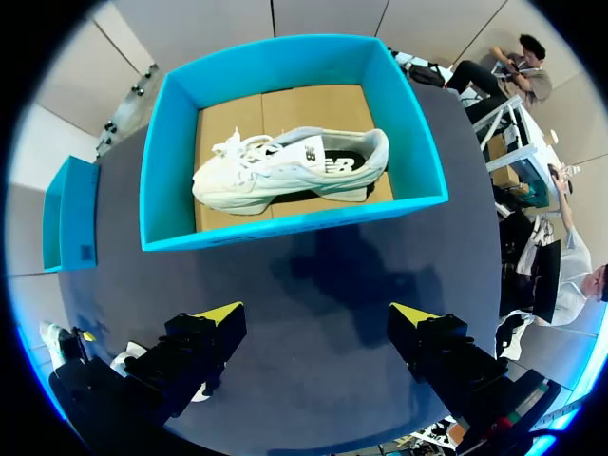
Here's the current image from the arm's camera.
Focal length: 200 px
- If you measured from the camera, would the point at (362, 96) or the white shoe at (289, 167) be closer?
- The white shoe at (289, 167).
